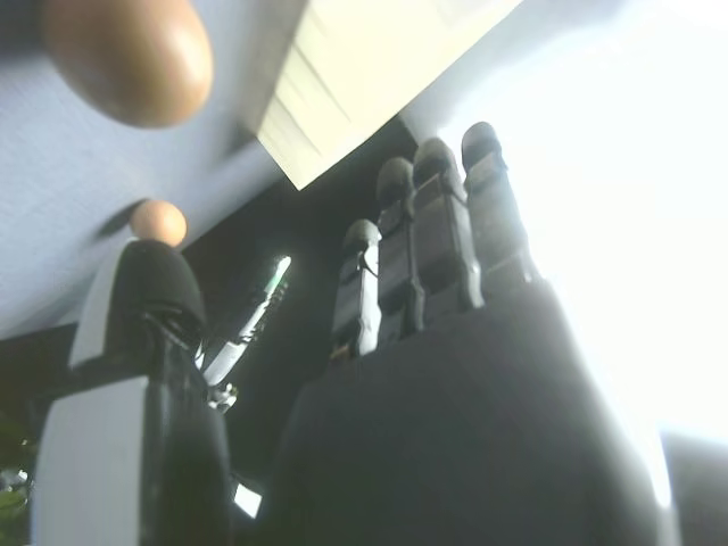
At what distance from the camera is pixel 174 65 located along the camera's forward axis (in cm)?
10.2

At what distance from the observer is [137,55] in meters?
0.095

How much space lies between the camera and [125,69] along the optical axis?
0.095 m

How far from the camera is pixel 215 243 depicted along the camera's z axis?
88.7cm

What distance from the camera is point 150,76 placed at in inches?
3.90
